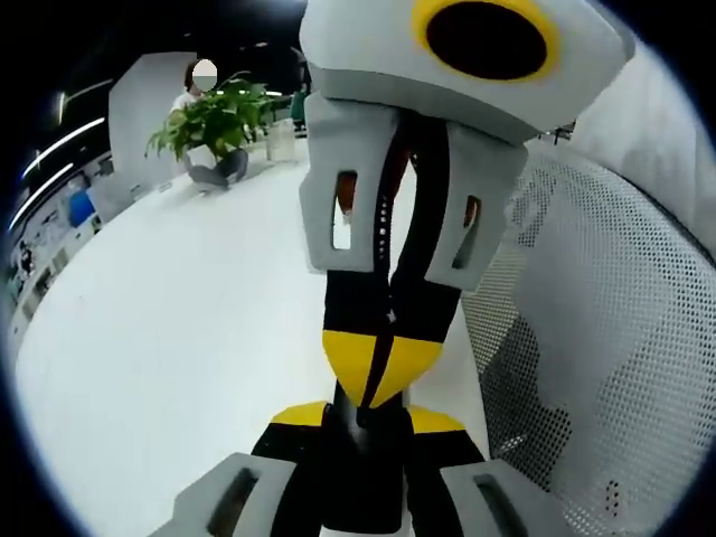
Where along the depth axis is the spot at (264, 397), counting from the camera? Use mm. 140
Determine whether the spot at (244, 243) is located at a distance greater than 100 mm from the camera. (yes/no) Yes.
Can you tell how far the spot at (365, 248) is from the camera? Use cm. 8.9
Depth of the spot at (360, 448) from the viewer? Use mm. 94
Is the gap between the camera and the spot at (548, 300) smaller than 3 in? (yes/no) No.
